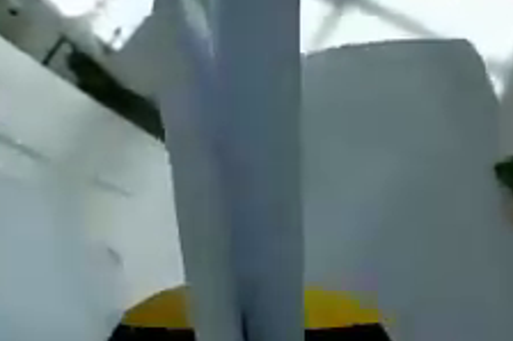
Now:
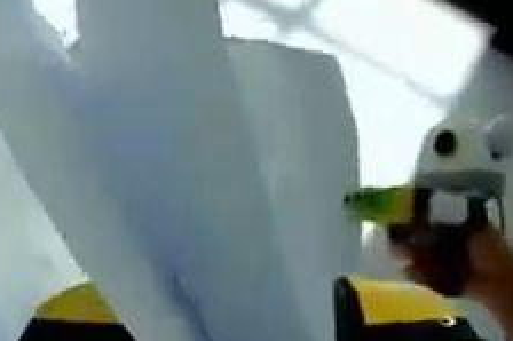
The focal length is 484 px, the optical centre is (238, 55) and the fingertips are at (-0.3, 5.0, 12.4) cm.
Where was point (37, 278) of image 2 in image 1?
[107, 281]
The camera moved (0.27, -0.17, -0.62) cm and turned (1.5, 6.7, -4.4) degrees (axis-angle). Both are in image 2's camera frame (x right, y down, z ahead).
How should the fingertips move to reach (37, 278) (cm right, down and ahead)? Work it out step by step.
Match in image 1: (107, 281)
Lens distortion: too large to triangulate
Depth by eye ≈ 26.9 cm
Right of the camera ≈ -13.0 cm
Down from the camera ≈ 14.4 cm
Offset = (right, down, depth) − fingertips = (-13.0, 14.4, 26.9) − (-0.3, 5.0, 12.4) = (-12.7, 9.4, 14.5) cm
Between the fingers? no
